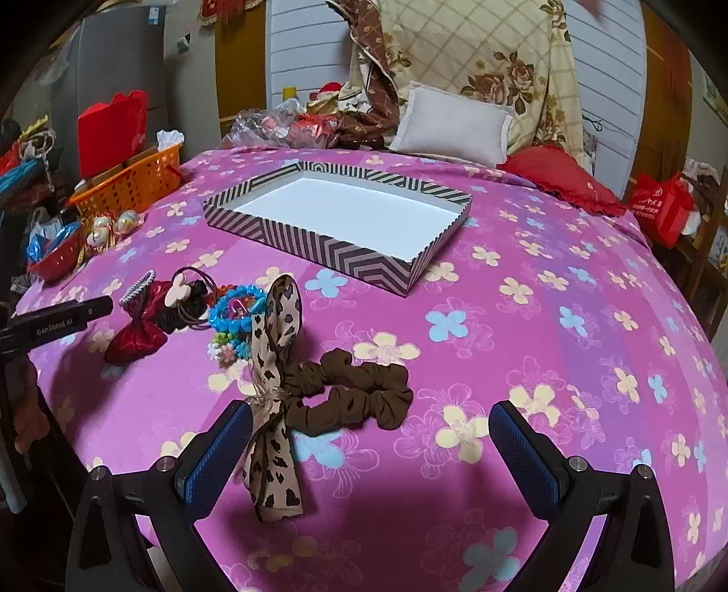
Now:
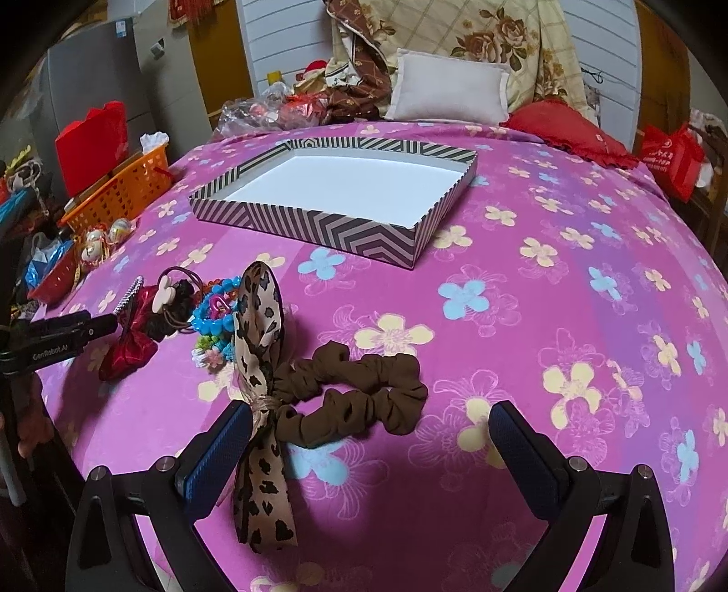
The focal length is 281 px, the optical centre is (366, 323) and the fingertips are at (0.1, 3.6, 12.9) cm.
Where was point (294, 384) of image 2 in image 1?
[302, 381]
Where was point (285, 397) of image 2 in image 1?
[294, 391]
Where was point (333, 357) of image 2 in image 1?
[339, 361]
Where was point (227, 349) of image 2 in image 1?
[240, 347]
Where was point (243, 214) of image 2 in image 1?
[256, 228]
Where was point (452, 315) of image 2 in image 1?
[436, 338]
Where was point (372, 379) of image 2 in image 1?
[370, 382]
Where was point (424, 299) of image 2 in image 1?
[413, 322]
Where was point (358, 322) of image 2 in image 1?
[356, 336]
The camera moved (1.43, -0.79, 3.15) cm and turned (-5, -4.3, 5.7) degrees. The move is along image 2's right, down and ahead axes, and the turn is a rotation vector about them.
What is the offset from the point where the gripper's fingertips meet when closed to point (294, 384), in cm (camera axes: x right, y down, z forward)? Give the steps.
Same point in image 1: (302, 381)
Lens distortion: small
With the camera's turn undone = (302, 381) rotated by (5, 4.3, -5.7) degrees = (329, 360)
Parallax in x = 329 - 294 = 35 px
Pixels from centre = 329 - 366 = -37 px
Depth = (focal length · move right - pixels from centre · move ahead) / parallax = (281 · 1.43 - (-37) · 3.15) / 35 = (401.83 - (-116.55)) / 35 = 518.38 / 35 = 14.8 cm
Right of the camera ≈ -4.0 cm
Down from the camera ≈ 3.4 cm
From the fingertips = (right, down, depth) - fingertips = (-4.0, 3.4, 14.8) - (0.1, 3.6, 12.9) = (-4.1, -0.2, 1.9) cm
Is that point where the fingertips would close? no
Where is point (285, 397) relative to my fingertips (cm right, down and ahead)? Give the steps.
Same point in image 1: (294, 391)
Lens distortion: small
With the camera's turn undone = (294, 391) rotated by (5, 4.3, -5.7) degrees = (323, 370)
Parallax in x = 323 - 285 = 38 px
Pixels from centre = 323 - 366 = -43 px
Depth = (focal length · move right - pixels from centre · move ahead) / parallax = (281 · 1.43 - (-43) · 3.15) / 38 = (401.83 - (-135.45)) / 38 = 537.28 / 38 = 14.1 cm
Right of the camera ≈ -4.3 cm
Down from the camera ≈ 3.9 cm
From the fingertips = (right, down, depth) - fingertips = (-4.3, 3.9, 14.1) - (0.1, 3.6, 12.9) = (-4.4, 0.3, 1.2) cm
Is that point where the fingertips would close? maybe
